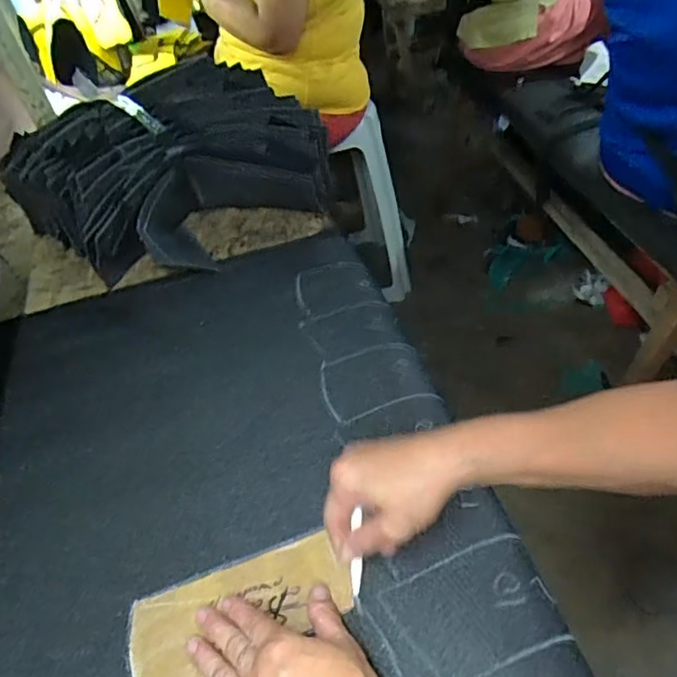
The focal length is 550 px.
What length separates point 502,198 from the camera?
1883 mm

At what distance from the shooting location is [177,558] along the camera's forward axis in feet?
1.42

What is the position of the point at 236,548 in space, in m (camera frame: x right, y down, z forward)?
(-0.077, 0.162, 0.427)

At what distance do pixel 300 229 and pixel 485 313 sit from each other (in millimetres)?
1155

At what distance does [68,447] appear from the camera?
20.74 inches

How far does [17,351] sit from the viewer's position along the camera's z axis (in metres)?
0.64

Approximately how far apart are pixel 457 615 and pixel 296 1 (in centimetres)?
113.9

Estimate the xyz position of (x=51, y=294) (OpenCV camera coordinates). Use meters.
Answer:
(-0.346, -0.052, 0.710)

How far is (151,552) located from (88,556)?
0.05 meters

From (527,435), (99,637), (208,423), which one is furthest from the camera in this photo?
(208,423)

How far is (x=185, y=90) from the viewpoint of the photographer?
80.9 centimetres

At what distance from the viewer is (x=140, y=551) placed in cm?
44.3

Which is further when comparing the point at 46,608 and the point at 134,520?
the point at 134,520

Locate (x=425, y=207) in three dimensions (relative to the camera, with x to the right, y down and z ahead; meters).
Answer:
(0.303, -0.447, 1.897)

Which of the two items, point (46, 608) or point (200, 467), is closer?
point (46, 608)

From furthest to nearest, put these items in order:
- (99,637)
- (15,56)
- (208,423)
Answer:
(15,56), (208,423), (99,637)

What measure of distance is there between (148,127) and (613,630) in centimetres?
111.1

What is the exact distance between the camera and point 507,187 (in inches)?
73.04

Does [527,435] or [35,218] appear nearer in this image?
[527,435]

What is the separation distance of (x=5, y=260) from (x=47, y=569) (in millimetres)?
487

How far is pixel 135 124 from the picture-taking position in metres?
0.74

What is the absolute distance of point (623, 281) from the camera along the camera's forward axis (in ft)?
4.30

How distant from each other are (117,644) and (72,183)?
49.3 cm
